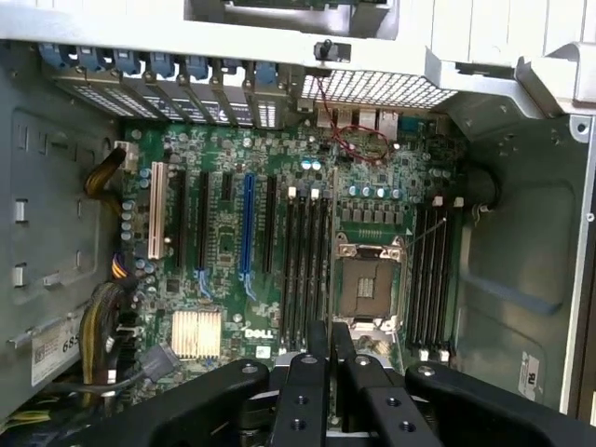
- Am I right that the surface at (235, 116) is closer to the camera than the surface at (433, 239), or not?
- Yep.
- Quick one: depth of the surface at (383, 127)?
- 32.4 cm.
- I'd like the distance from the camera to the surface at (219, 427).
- 9.3 cm.
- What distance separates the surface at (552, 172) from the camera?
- 24.5 cm.
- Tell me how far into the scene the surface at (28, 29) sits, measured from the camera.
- 17.9 cm.
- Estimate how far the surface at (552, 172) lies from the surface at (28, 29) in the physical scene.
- 31.9 cm.
